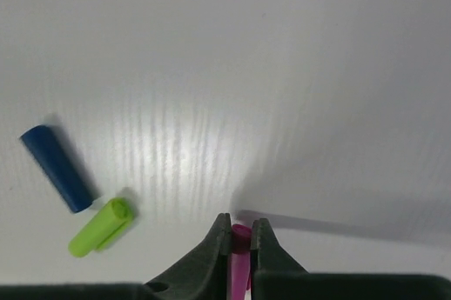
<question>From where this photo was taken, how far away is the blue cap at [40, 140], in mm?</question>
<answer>It's roughly 146 mm from the lens.</answer>
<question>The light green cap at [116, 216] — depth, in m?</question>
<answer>0.156 m or so.</answer>
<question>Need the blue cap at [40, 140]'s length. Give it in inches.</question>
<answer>My estimate is 1.6 in.</answer>
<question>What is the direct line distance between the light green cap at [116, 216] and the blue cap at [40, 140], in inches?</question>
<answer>I get 1.8 in.</answer>
